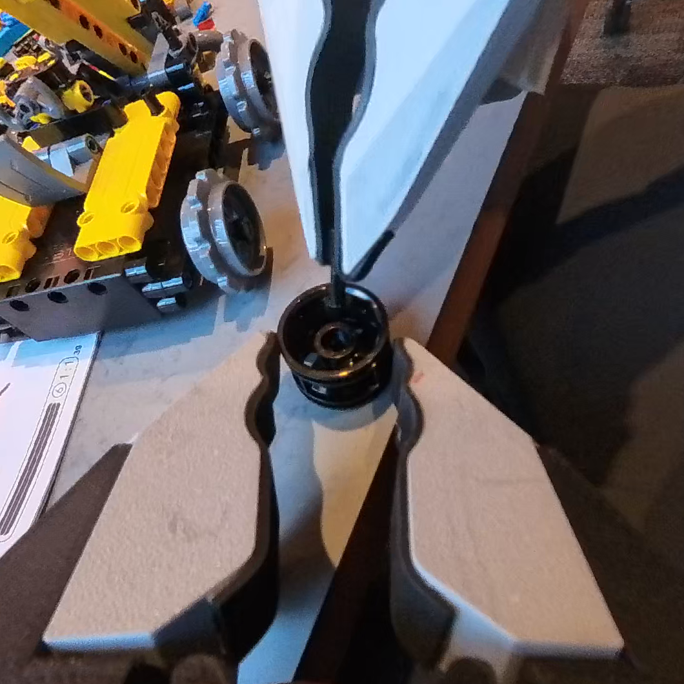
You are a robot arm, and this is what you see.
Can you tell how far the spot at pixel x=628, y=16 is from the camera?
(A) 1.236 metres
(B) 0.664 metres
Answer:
(A) 1.236 metres
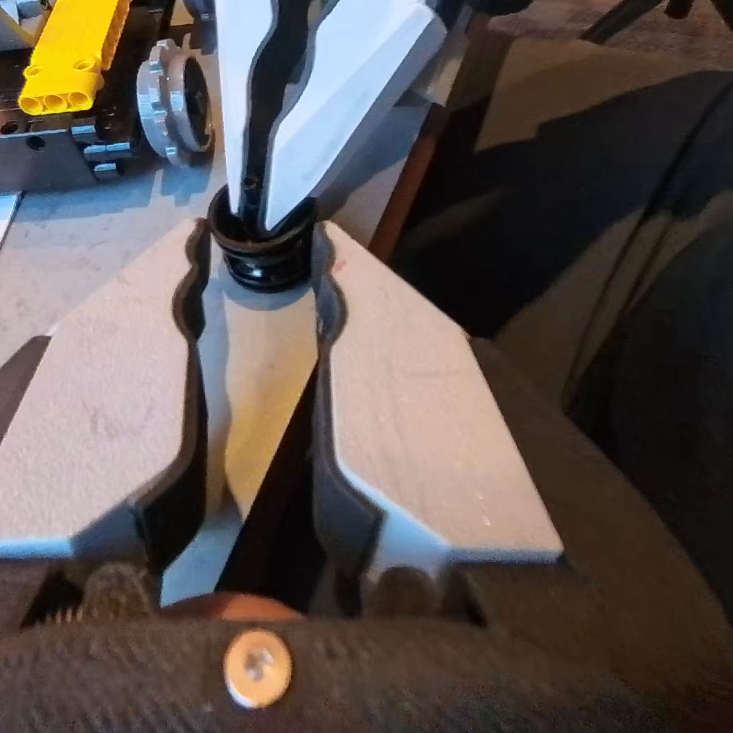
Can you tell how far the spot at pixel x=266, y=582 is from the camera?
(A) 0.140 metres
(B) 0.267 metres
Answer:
(A) 0.140 metres
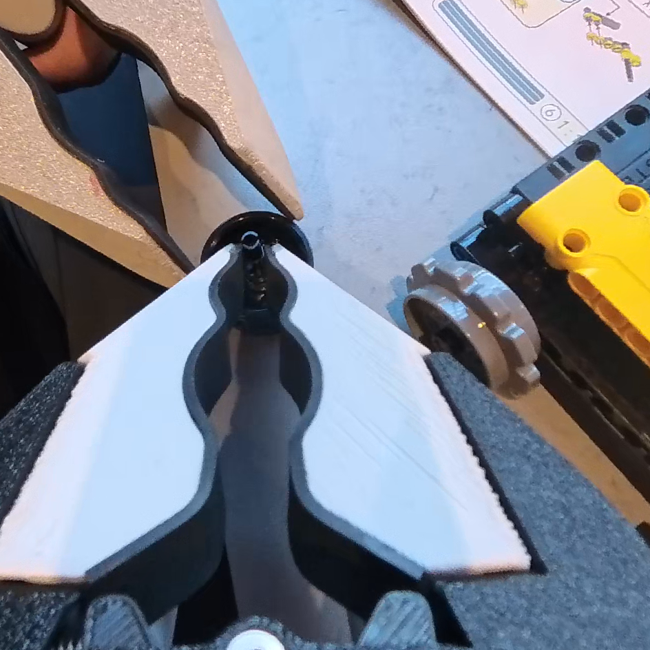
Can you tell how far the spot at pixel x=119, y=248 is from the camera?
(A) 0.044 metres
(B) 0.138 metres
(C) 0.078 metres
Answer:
(B) 0.138 metres
